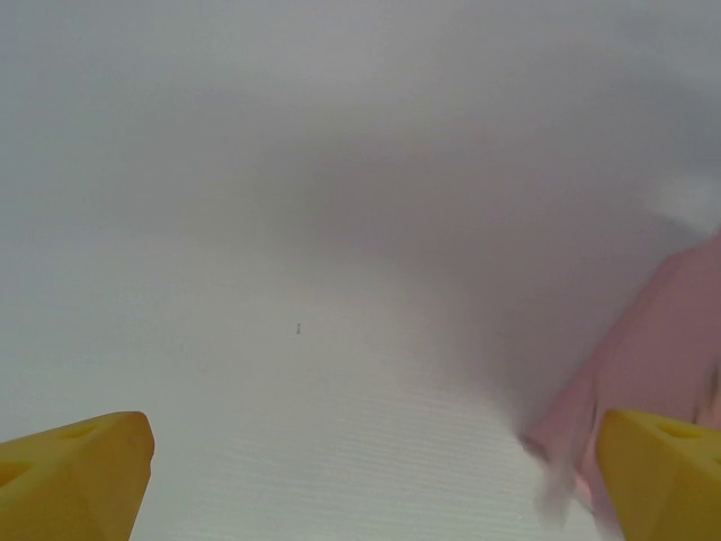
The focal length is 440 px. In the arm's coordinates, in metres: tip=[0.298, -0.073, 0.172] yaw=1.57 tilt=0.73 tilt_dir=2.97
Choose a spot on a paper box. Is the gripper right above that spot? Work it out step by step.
Paper box: pixel (665, 349)
Where the gripper would land: (324, 405)
Error right in the image ≈ 0.206 m
Error up in the image ≈ 0.031 m
Image right, in the arm's axes = (cos(yaw), sin(yaw)) = (cos(1.57), sin(1.57)) = (0.001, 1.000)
Image up, in the arm's axes = (-sin(yaw), cos(yaw)) = (-1.000, 0.001)
Move = error right × image right + error up × image up = 0.206 × (0.001, 1.000) + 0.031 × (-1.000, 0.001) = (-0.031, 0.206) m
New position = tip + move = (0.298, -0.073) + (-0.031, 0.206) = (0.267, 0.133) m
Length of the move = √((-0.031)² + 0.206²) = 0.208 m
Lined up (within 0.02 m)? 0.208 ≥ 0.02, so no
